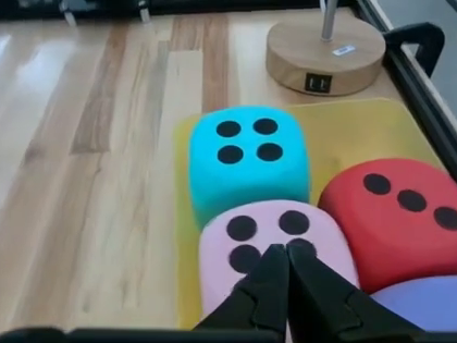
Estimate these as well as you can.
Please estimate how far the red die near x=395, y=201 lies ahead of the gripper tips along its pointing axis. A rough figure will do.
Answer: ~0.10 m
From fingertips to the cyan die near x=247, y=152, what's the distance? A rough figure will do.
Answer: ~0.13 m
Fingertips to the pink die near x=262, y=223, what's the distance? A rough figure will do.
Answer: ~0.09 m
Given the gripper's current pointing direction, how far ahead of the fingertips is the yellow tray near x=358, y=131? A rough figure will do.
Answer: ~0.27 m
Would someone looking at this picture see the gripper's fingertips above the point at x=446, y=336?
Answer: Yes
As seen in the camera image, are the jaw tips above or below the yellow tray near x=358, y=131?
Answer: Below
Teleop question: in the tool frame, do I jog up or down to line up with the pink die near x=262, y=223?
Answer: Down
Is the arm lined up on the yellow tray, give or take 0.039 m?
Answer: No
